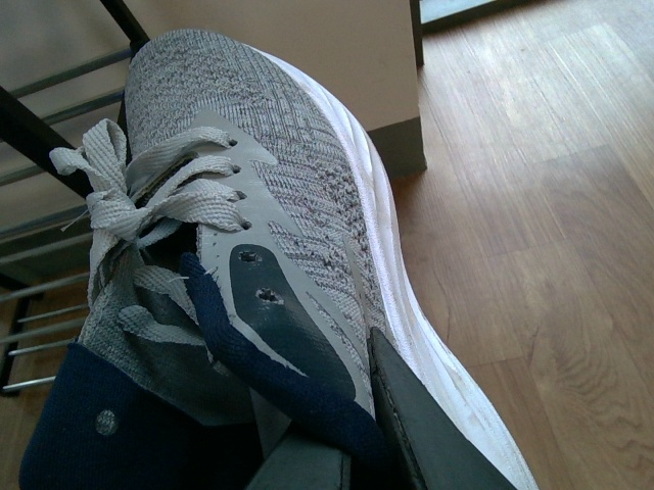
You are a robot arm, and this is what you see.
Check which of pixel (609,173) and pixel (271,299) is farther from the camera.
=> pixel (609,173)
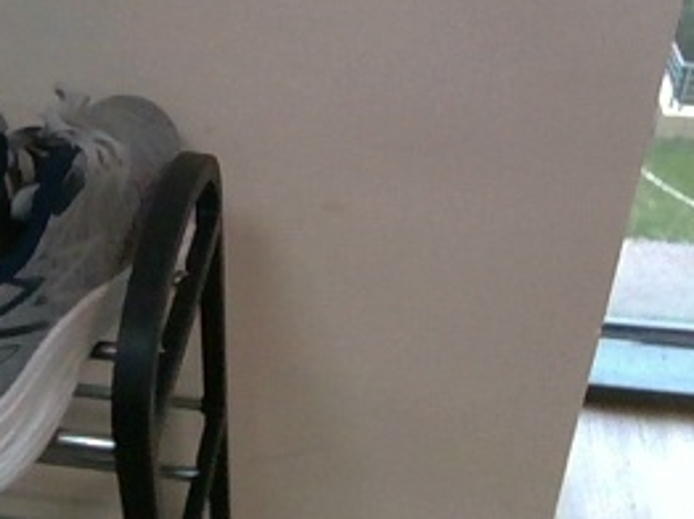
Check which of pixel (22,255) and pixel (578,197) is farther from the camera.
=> pixel (578,197)
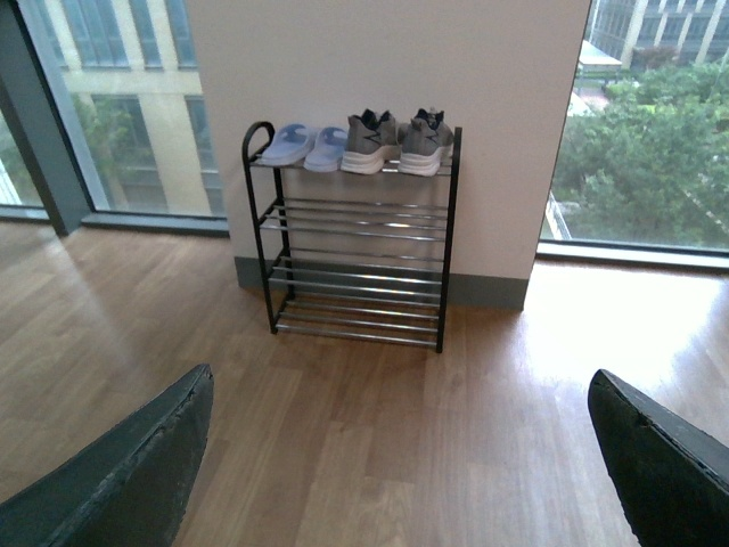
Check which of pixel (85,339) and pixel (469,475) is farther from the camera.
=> pixel (85,339)
